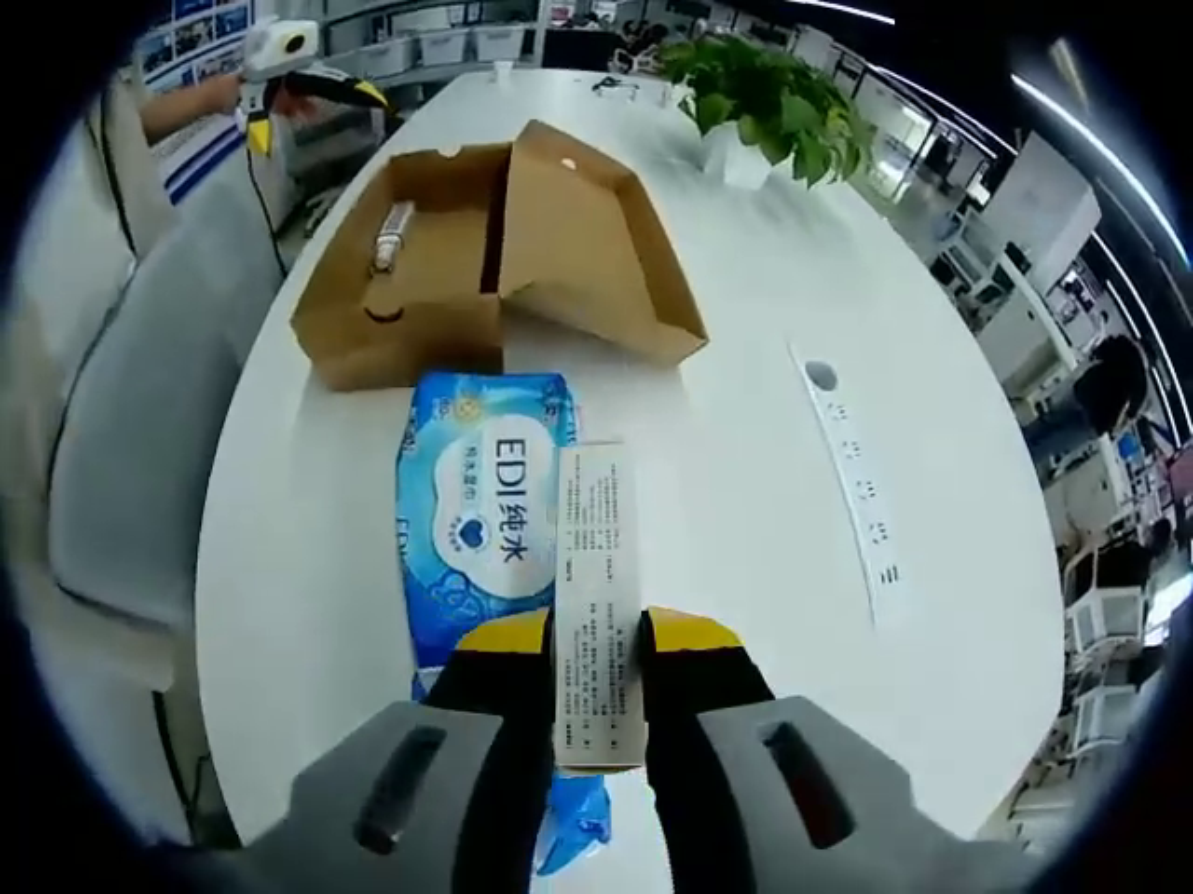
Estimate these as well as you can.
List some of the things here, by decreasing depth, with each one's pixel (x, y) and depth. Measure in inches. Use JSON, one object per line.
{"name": "white power strip", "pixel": [854, 457], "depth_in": 12.4}
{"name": "brown cardboard box", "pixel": [547, 224], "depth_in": 11.8}
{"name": "blue wet wipes pack", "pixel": [478, 455], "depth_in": 9.0}

